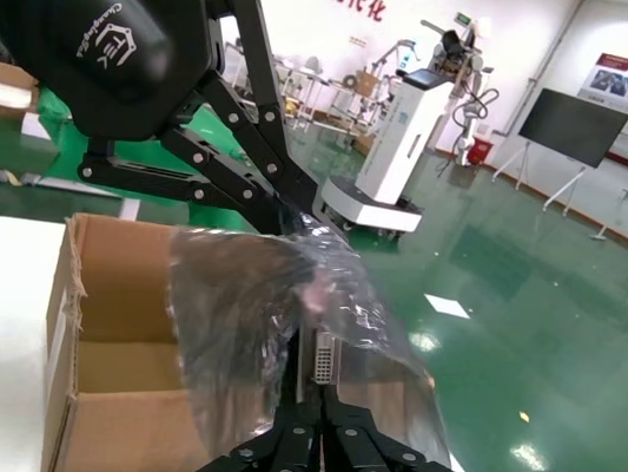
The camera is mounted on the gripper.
What distance separates point column 494, row 322 from the camera? I need it in m. Tell me briefly. I'd say 2.87 meters.
Depth to point column 516, row 314, please. I need it in m. Tell me briefly. Somewhere near 3.11 meters.
Depth estimate for point column 561, row 152, please. I need it in m. Tell me briefly. 6.08 meters.
